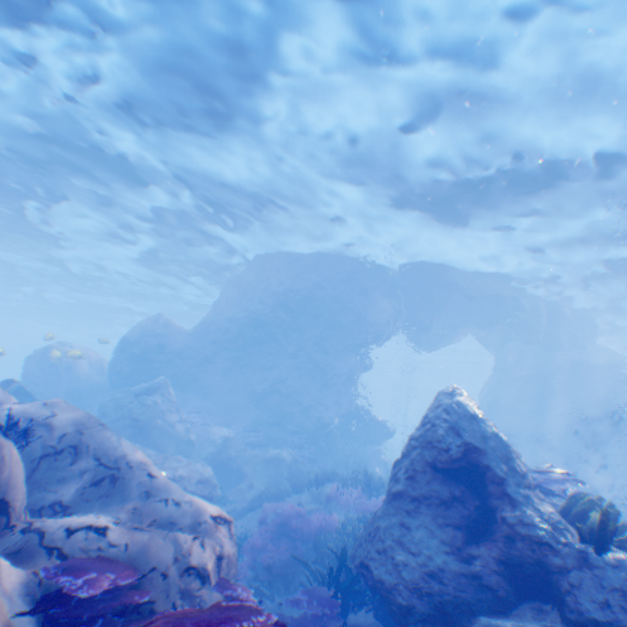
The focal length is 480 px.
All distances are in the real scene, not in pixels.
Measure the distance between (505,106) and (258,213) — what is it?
37.4 ft

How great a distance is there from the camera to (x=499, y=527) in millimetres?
6398

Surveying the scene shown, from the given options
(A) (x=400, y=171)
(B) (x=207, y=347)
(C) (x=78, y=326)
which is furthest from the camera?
(C) (x=78, y=326)

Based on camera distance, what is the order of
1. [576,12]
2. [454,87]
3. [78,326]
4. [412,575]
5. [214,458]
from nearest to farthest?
[412,575] < [576,12] < [454,87] < [214,458] < [78,326]

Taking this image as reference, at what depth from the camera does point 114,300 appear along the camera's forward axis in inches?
1682

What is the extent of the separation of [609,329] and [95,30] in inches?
1335

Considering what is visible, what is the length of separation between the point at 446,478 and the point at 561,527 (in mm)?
1780

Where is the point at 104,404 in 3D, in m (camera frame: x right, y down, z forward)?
(-7.89, 3.53, 18.22)

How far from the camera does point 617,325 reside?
3143cm

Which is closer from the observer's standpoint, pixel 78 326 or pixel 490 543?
pixel 490 543

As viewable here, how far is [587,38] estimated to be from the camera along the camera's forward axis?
35.2 ft

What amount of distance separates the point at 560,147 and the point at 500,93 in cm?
314

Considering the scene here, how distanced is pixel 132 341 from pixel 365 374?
180ft

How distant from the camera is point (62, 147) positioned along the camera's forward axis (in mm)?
18371

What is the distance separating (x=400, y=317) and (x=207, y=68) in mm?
16058

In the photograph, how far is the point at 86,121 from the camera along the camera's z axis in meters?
16.6

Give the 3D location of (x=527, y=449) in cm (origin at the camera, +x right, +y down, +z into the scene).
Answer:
(1300, 832, 2783)

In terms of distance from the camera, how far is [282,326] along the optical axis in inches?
970

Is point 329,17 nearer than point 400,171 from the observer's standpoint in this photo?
Yes

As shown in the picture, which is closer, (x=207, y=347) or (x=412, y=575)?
(x=412, y=575)

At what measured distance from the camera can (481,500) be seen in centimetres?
706

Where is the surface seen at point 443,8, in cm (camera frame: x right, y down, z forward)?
(277, -635, 1059)

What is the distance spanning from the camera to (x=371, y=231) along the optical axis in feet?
71.8
